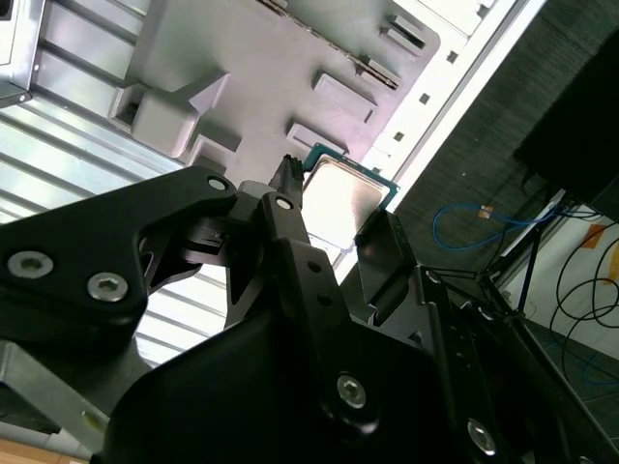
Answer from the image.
the point at (439,227) further from lens than the point at (385,370)
True or false?
true
the point at (280,284) further from lens than the point at (25,38)
True or false?
false
the point at (575,324) further from lens than the point at (62,159)
True or false?
true
Can you tell if the point at (546,255) is more than 2000 millimeters away from the camera? True or false?
false
Estimate, in the real 3D scene, the distance from the point at (62,159) to the point at (439,227). A rough figure will do.
1242 millimeters
